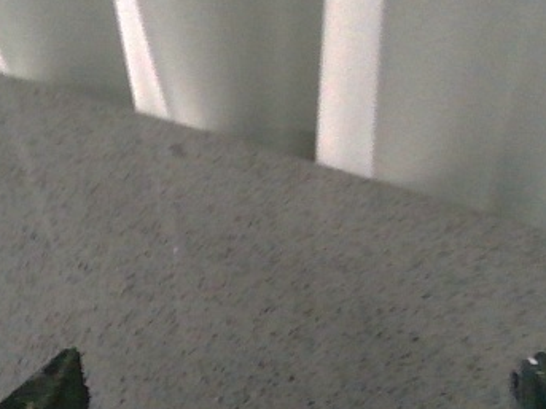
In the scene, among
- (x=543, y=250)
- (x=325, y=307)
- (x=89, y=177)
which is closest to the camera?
(x=325, y=307)

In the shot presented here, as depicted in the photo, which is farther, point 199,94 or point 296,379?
point 199,94

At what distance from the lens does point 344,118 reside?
36.1cm

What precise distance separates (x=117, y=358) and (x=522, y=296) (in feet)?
0.64

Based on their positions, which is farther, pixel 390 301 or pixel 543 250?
pixel 543 250

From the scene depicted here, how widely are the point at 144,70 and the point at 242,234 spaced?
133 mm

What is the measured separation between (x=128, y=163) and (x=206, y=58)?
3.21 inches

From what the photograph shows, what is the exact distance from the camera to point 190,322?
303mm

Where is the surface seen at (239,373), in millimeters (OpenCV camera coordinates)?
(-15, 76, 281)

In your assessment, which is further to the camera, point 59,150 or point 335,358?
point 59,150

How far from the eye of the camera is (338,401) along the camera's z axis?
0.887 ft

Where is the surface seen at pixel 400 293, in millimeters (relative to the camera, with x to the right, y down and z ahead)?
(62, 44, 314)

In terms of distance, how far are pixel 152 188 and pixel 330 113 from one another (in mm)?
113

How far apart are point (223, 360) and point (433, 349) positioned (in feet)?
0.31

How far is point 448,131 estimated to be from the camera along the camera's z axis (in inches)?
14.29

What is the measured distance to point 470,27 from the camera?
320mm

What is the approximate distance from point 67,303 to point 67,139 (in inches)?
5.57

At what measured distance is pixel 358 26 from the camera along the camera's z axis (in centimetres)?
31.3

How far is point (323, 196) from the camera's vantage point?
0.37m

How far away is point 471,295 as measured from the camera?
31.2cm

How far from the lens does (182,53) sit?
1.275 feet

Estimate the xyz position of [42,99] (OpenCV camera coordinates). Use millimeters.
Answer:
(-164, -74, 443)

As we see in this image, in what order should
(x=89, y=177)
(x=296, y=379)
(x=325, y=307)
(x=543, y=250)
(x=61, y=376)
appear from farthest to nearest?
(x=89, y=177), (x=543, y=250), (x=325, y=307), (x=296, y=379), (x=61, y=376)
